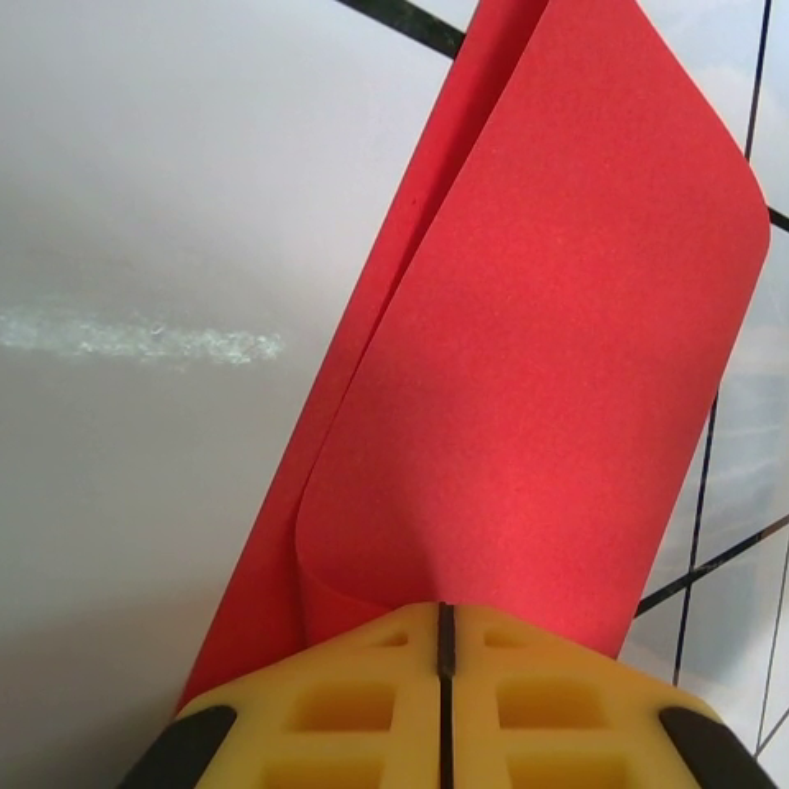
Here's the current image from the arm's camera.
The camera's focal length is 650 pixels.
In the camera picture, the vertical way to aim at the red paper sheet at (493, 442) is up.
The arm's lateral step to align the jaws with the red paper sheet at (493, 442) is 0.7 cm right.
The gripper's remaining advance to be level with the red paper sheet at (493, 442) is 1.9 cm.
